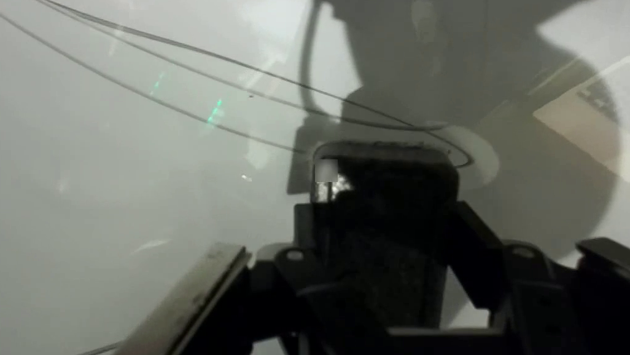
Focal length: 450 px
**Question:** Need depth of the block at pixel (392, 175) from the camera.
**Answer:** About 15.6 cm

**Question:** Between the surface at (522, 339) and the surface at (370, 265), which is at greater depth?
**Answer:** The surface at (370, 265)

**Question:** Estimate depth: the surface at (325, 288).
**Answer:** About 10.1 cm

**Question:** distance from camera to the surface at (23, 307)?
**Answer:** About 26.5 cm

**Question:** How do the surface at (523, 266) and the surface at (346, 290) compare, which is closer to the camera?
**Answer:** The surface at (346, 290)

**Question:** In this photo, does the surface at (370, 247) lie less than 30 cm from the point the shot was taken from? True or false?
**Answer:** True

